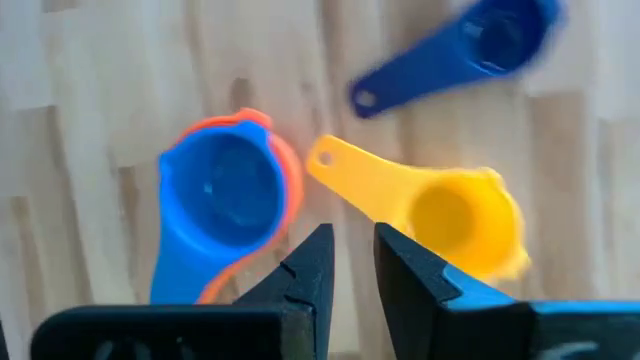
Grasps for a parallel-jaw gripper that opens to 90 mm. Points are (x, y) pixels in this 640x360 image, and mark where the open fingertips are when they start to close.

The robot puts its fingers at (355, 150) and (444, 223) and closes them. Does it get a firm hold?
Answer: No

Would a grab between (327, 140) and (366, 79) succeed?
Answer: No

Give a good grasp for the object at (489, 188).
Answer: [[387, 229], [439, 146]]

